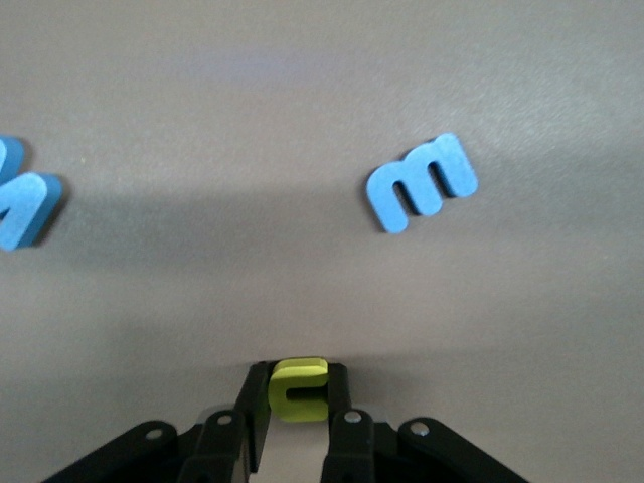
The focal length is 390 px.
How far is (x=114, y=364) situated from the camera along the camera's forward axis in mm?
159

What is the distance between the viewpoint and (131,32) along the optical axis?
0.140 metres

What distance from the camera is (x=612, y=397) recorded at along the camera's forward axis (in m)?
0.156

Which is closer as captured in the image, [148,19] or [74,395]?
[148,19]

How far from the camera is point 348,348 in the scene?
15.6 centimetres

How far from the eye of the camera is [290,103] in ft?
0.467

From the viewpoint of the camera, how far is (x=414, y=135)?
0.143m

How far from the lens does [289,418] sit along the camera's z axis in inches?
5.76

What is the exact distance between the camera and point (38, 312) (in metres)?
0.157

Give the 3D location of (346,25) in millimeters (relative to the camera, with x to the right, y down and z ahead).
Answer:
(8, -78, 138)

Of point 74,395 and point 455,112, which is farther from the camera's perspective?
point 74,395

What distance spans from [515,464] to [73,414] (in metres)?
0.187

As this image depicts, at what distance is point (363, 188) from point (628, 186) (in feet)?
0.324

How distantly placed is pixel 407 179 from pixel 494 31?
0.061 metres

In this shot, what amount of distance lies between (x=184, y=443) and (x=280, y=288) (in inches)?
2.43

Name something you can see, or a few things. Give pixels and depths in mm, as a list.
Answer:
- small yellow-green letter (299, 390): 148 mm

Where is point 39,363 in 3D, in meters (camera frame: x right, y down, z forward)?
(-0.118, 0.050, 0.160)
